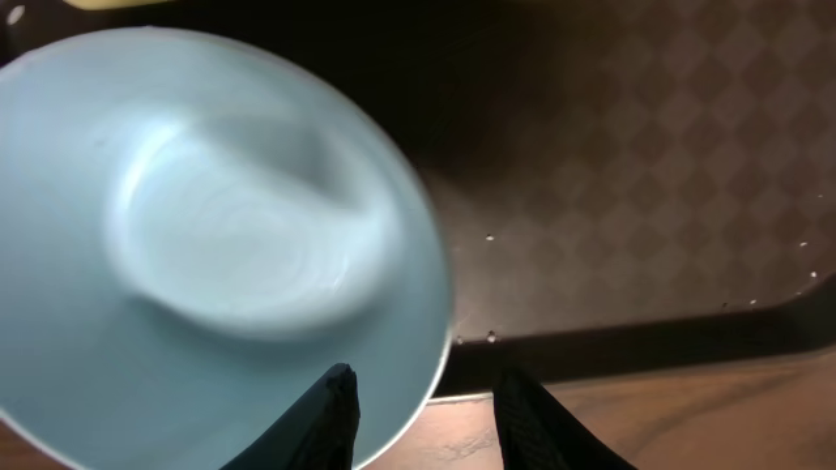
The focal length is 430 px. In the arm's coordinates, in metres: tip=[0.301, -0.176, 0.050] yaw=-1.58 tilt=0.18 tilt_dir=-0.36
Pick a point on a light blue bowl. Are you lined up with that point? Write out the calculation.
Light blue bowl: pixel (137, 391)
Where the gripper would land: (414, 350)
Offset right in the image ≈ -0.083 m
Offset up in the image ≈ -0.023 m
Image right, in the arm's axes = (cos(yaw), sin(yaw)) = (cos(-1.58), sin(-1.58)) = (-0.009, -1.000)
Image up, in the arm's axes = (-sin(yaw), cos(yaw)) = (1.000, -0.009)
Move = offset right × image right + offset up × image up = -0.083 × (-0.009, -1.000) + (-0.023) × (1.000, -0.009) = (-0.022, 0.083) m
New position = tip + move = (0.301, -0.176) + (-0.022, 0.083) = (0.279, -0.093) m
Distance to move = √((-0.022)² + 0.083²) = 0.086 m
Lined up (within 0.02 m)? 0.086 ≥ 0.02, so no
